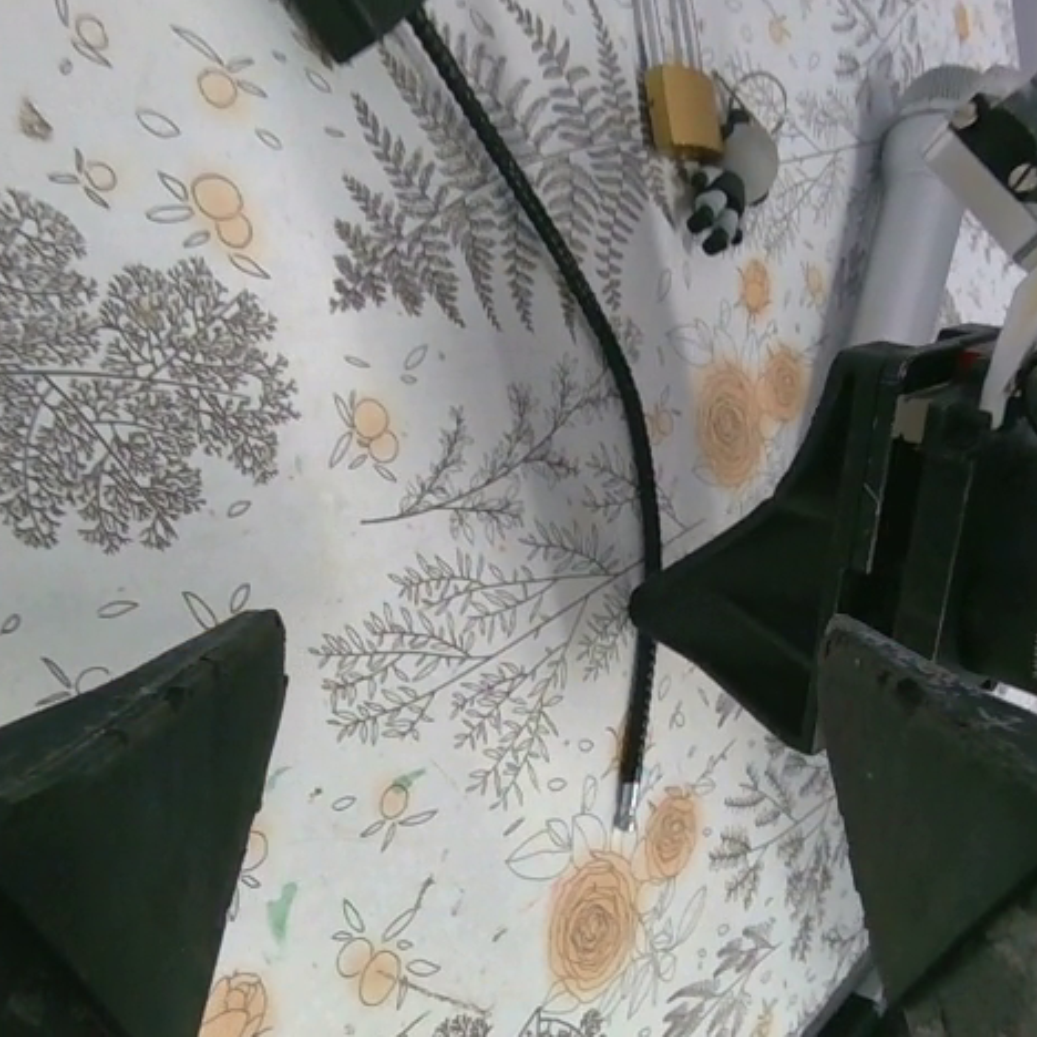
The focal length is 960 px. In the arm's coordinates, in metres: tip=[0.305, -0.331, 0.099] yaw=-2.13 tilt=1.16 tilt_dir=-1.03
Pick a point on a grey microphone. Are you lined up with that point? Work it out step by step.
Grey microphone: at (920, 211)
Where the gripper would land, going straight down: (256, 622)
Offset right in the picture ≈ 0.272 m
Offset up in the picture ≈ 0.164 m
Picture right, in the arm's axes = (cos(yaw), sin(yaw)) = (cos(-2.13), sin(-2.13)) = (-0.531, -0.848)
Picture up, in the arm's axes = (-sin(yaw), cos(yaw)) = (0.848, -0.531)
Move = offset right · picture right + offset up · picture up = 0.272 · (-0.531, -0.848) + 0.164 · (0.848, -0.531) = (-0.005, -0.318) m
Goal = tip + move = (0.305, -0.331) + (-0.005, -0.318) = (0.300, -0.649) m
Distance to move = √((-0.005)² + (-0.318)²) = 0.318 m
Lined up (within 0.02 m)? 0.318 ≥ 0.02, so no
